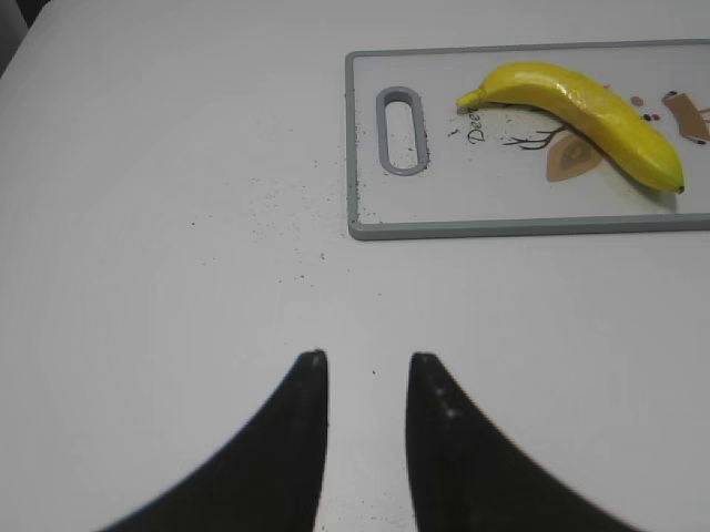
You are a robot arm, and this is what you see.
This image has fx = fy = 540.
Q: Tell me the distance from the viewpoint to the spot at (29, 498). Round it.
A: 0.31 meters.
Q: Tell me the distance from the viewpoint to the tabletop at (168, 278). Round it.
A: 0.39 meters.
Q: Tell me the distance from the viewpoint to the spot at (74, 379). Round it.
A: 0.35 meters.
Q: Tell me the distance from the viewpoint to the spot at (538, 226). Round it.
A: 0.40 meters.
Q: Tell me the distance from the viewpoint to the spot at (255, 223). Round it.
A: 0.42 meters.
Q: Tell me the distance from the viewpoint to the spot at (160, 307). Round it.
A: 0.38 meters.
